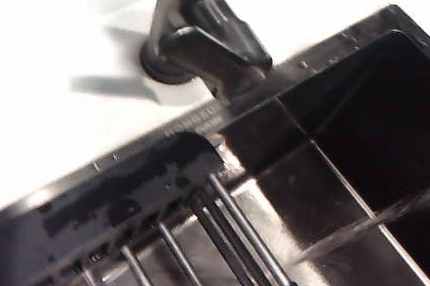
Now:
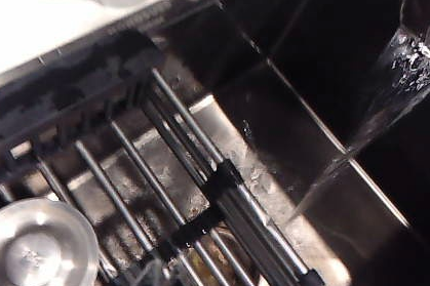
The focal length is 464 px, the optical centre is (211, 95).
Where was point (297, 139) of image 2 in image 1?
[343, 228]
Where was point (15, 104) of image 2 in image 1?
[69, 219]
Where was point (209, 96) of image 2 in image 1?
[251, 179]
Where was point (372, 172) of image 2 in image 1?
[424, 267]
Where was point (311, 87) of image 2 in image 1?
[358, 171]
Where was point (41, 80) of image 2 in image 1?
[96, 191]
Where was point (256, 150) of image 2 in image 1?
[300, 239]
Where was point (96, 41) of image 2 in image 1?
[153, 145]
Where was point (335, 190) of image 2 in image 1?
out of view
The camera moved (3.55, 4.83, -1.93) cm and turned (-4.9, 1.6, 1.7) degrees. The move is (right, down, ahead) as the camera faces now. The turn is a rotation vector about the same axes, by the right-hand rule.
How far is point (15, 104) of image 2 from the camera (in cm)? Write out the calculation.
Same point in image 1: (69, 219)
Lens distortion: small
Corrected for the turn = (69, 219) rotated by (4.9, -1.6, -1.7) degrees = (61, 182)
Disparity in y = 182 − 104 = 78 px
Pixels from centre = 182 − 95 = 87 px
Depth = (focal length × move down − pixels from centre × move ahead) / disparity = (464 × 4.83 − 87 × (-1.93)) / 78 = (2241.12 − (-167.91)) / 78 = 2409.03 / 78 = 30.9 cm
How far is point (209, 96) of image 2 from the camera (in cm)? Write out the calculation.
Same point in image 1: (251, 179)
Lens distortion: small
Corrected for the turn = (251, 179) rotated by (4.9, -1.6, -1.7) degrees = (239, 137)
Disparity in y = 137 − 96 = 41 px
Pixels from centre = 137 − 95 = 42 px
Depth = (focal length × move down − pixels from centre × move ahead) / disparity = (464 × 4.83 − 42 × (-1.93)) / 41 = (2241.12 − (-81.06)) / 41 = 2322.18 / 41 = 56.6 cm
